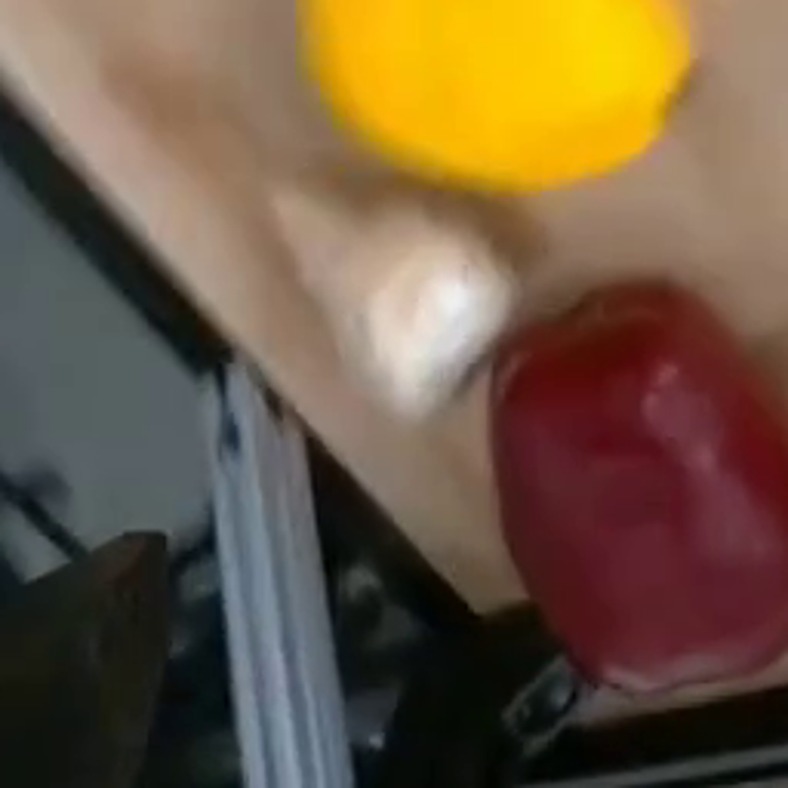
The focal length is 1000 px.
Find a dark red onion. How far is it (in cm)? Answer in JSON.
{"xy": [660, 490], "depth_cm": 20.6}
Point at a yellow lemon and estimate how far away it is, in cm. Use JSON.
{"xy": [497, 26], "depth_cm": 15.9}
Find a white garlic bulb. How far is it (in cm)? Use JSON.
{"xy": [420, 306], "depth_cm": 20.8}
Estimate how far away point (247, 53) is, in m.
0.23
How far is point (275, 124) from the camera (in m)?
0.24
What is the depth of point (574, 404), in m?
0.20
